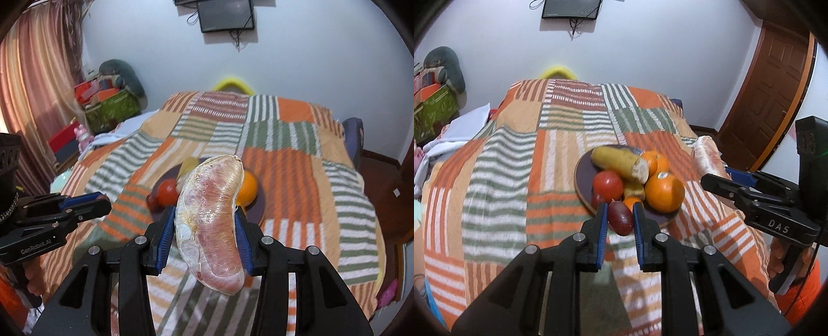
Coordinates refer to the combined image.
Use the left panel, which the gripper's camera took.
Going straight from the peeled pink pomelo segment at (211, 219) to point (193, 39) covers 1378 mm.
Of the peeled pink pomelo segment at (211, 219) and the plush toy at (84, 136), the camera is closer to the peeled pink pomelo segment.
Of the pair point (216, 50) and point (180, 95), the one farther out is point (216, 50).
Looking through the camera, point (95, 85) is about 1142 mm away.
